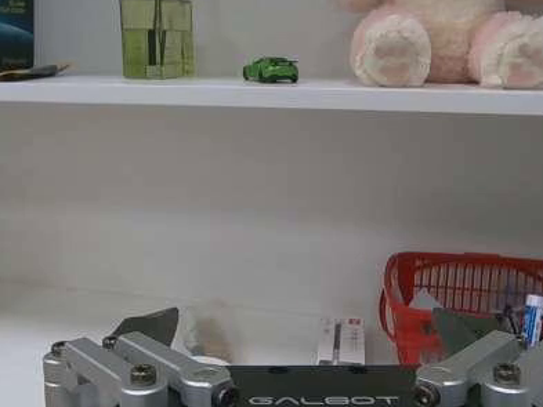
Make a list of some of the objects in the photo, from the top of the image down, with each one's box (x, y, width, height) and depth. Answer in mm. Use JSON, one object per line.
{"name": "green toy car", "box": [243, 58, 57, 26], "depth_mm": 526}
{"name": "white box", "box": [316, 317, 50, 49], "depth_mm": 684}

